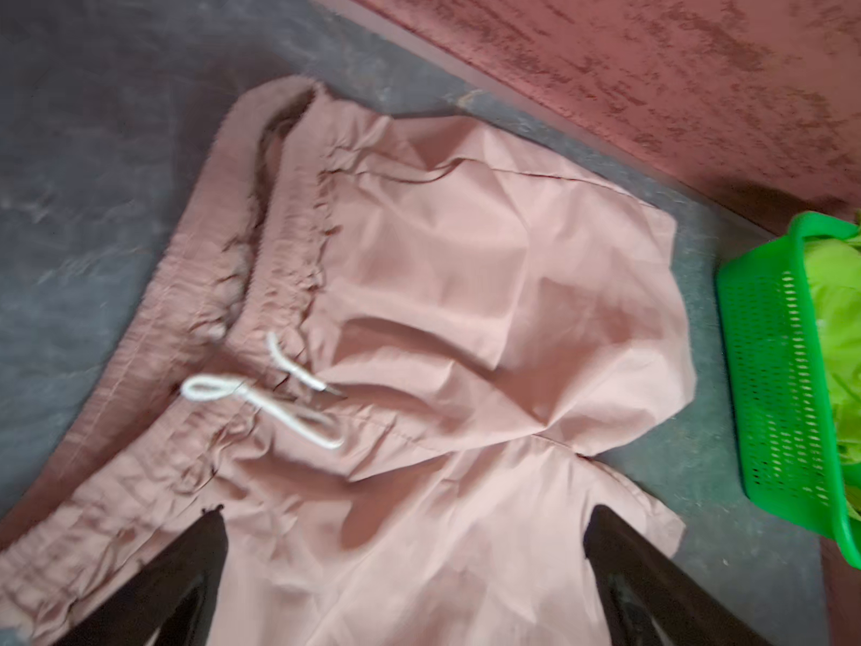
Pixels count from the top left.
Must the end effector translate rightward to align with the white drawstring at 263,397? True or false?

False.

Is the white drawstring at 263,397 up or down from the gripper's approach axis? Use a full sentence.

In the tool frame, the vertical direction toward the white drawstring at 263,397 is down.

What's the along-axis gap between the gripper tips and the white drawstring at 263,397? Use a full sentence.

In the gripper's forward direction, the gap from the tips to the white drawstring at 263,397 measures 11.3cm.

